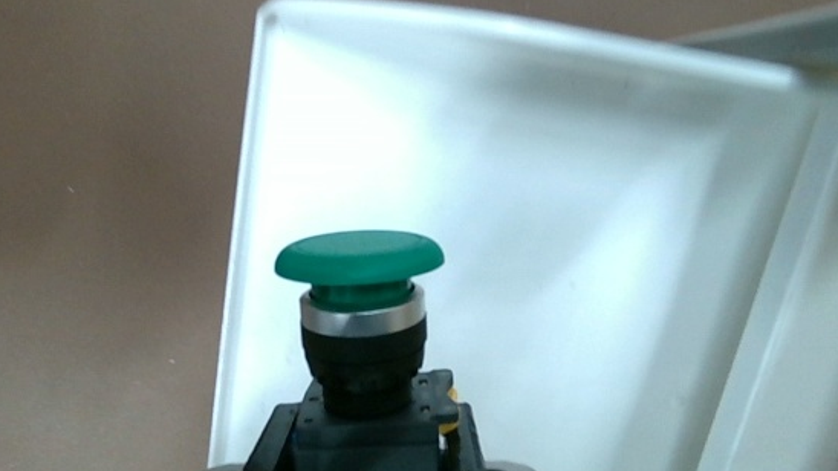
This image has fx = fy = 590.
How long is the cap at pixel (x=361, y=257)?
approx. 3.5 cm
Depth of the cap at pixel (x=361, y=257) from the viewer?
approx. 13.0 cm
